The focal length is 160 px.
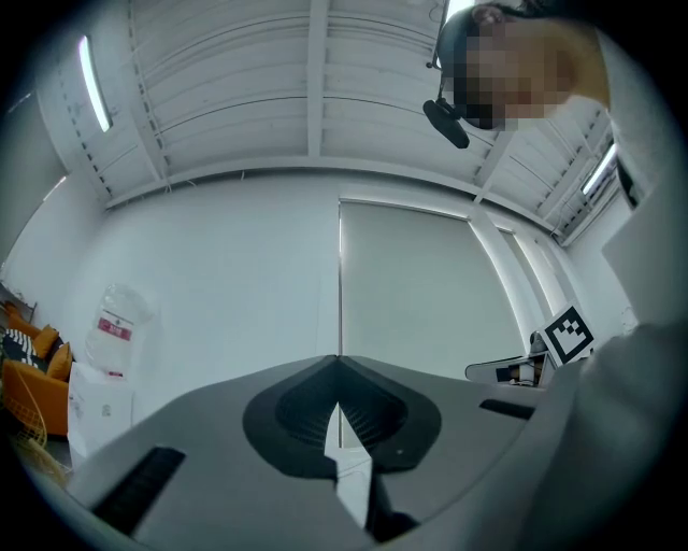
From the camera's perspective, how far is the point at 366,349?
79.8cm

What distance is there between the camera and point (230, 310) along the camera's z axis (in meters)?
0.67

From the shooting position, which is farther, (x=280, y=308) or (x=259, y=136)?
(x=259, y=136)

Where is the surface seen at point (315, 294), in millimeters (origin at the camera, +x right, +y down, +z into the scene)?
(-127, 92, 768)

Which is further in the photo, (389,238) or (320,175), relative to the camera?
(320,175)

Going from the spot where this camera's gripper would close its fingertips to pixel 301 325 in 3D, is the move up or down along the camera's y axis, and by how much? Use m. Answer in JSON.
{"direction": "down", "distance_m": 0.167}

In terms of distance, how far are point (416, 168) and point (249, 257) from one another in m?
1.63

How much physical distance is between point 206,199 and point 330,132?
1297mm

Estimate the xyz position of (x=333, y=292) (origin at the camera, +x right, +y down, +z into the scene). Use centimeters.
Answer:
(-3.9, 8.3, 78.5)

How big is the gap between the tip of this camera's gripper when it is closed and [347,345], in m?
0.76

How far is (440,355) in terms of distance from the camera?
2.612 ft

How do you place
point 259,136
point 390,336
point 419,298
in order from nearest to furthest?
point 390,336
point 419,298
point 259,136

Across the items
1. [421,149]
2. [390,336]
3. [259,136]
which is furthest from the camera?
[421,149]

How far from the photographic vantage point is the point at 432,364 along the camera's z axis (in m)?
0.77

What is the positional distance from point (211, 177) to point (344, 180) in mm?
1508

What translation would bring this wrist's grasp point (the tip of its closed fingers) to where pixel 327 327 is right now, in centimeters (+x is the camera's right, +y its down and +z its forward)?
(-7.1, 17.6, 57.5)

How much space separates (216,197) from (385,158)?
1.67 metres

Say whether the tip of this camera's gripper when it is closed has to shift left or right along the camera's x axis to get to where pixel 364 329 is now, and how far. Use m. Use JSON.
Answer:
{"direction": "right", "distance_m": 0.119}

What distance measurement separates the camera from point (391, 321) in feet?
2.93

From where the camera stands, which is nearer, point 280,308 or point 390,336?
point 280,308

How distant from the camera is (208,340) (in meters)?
0.58

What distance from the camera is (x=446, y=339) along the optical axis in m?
0.85

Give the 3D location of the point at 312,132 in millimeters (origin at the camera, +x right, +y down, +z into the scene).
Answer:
(-243, -1174, 1062)

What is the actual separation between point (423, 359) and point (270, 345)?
78.8cm

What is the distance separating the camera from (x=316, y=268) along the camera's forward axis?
853 mm

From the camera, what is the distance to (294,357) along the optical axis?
0.60m

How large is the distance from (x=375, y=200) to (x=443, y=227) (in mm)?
745
